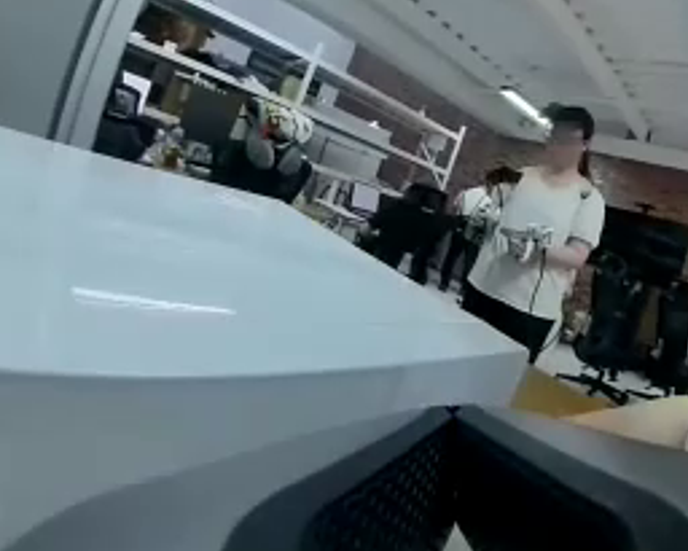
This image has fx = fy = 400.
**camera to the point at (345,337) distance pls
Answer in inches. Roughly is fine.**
About 6 in.

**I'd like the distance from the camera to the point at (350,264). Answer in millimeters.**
About 269 mm.

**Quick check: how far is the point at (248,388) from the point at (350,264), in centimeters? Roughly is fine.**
About 16 cm.

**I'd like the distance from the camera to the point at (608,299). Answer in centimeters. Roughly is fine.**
About 273 cm.

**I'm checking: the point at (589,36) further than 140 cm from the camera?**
Yes.

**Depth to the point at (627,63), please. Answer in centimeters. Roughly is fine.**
About 275 cm.

